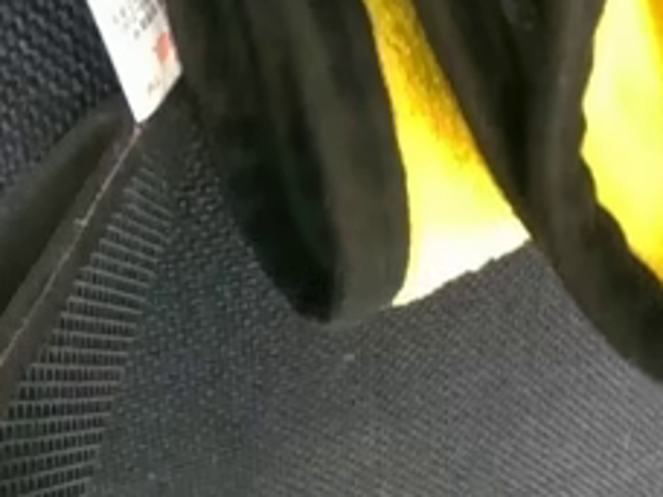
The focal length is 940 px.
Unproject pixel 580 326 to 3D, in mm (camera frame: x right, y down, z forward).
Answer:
(47, 15, 175)

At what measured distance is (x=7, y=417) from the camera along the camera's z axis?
0.086 metres

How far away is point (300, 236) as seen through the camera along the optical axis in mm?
112

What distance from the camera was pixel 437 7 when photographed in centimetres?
9.5

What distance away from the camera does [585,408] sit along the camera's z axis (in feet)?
0.612

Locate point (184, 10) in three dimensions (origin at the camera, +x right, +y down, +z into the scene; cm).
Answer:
(-1.6, -2.7, 10.7)

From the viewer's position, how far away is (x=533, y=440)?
18.4 cm

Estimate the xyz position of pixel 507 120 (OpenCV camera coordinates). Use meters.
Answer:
(0.019, -0.014, 0.100)

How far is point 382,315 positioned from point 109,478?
0.158 feet

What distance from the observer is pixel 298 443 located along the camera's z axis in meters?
0.157

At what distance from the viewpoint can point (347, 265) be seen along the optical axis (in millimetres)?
110

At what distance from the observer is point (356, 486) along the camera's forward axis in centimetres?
16.8

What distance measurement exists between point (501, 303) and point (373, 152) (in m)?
0.067

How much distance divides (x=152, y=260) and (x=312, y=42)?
0.132 feet

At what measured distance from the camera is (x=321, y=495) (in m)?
0.165

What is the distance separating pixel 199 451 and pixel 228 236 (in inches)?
1.45

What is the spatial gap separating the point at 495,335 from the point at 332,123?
7.6cm

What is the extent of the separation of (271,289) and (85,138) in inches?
1.58
